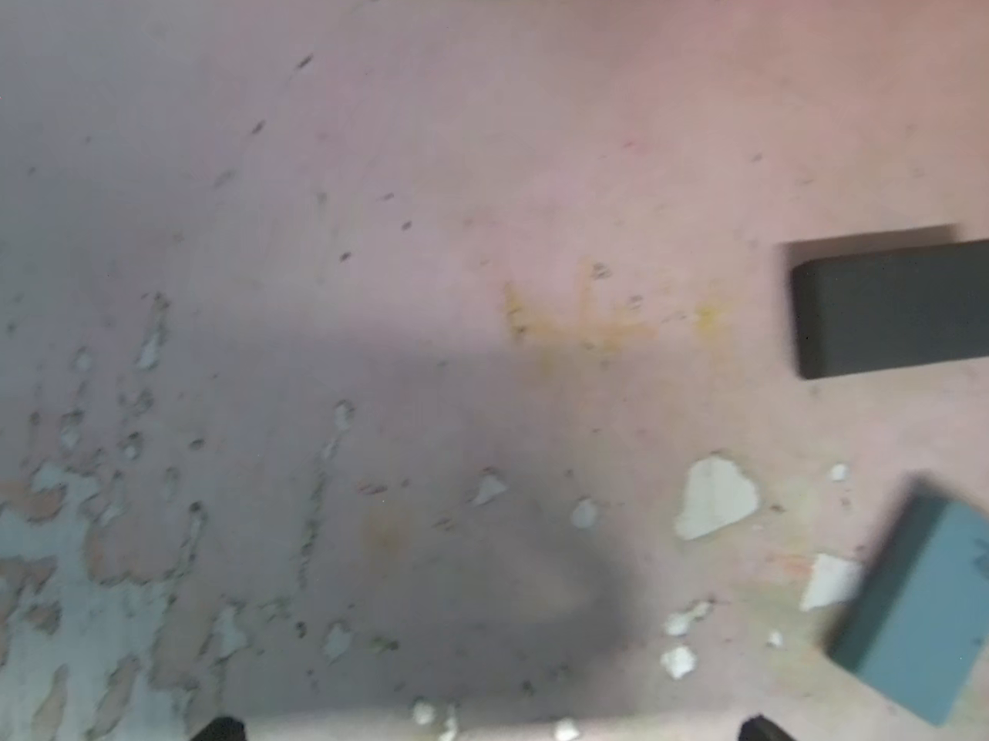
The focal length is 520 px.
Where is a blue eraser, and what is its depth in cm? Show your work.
Location: (940, 585)
Edge pixels: (883, 692), (979, 513)
Size in pixels = √((979 − 883)² + (692 − 513)²) = 203 px
Real size ≈ 4.3 cm
Depth = focal length × real size / size in pixels = 520 × 4.3 / 203 = 11.0 cm
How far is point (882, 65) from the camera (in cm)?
12.1
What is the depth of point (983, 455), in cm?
12.5
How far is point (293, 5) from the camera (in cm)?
11.3
